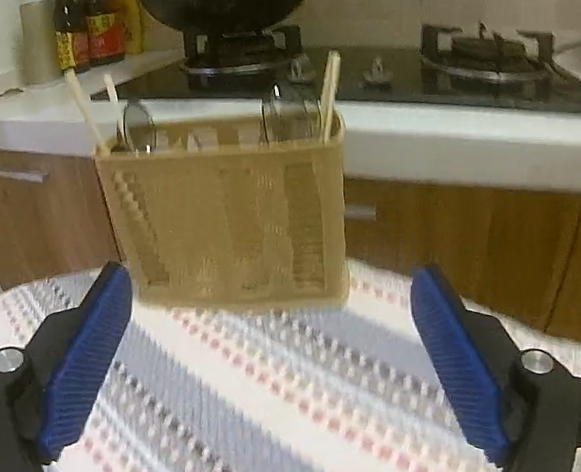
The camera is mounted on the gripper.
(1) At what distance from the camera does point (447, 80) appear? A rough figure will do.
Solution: Roughly 54 cm.
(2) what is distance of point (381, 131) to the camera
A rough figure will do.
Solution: Roughly 41 cm.
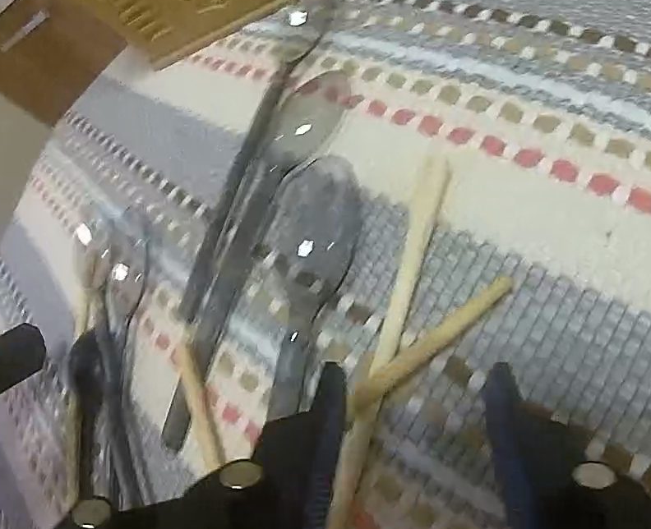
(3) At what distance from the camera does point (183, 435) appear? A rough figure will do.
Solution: Roughly 16 cm.
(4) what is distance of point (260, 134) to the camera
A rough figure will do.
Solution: Roughly 19 cm.
